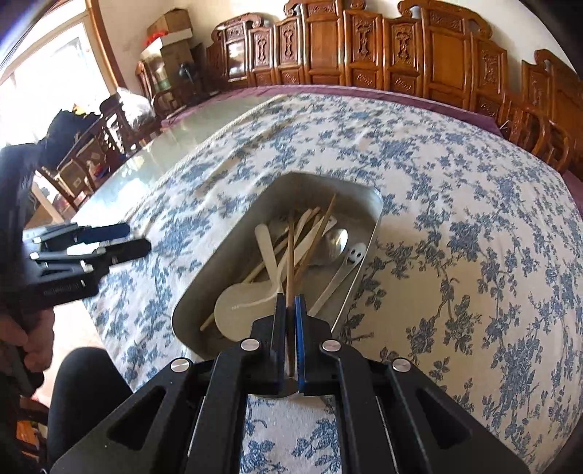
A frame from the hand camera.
Farther one, the point at x=159, y=315 or the point at x=180, y=72?
Answer: The point at x=180, y=72 is the farther one.
How far away does the point at x=374, y=259 sit from the point where this was shot?
Answer: Maybe 22.4cm.
Tell me which of the point at x=199, y=119 and the point at x=182, y=237 is more distant from the lens.
Answer: The point at x=199, y=119 is the farther one.
Which has the larger distance to the camera, the point at x=157, y=246 or the point at x=265, y=145?
Answer: It's the point at x=265, y=145.
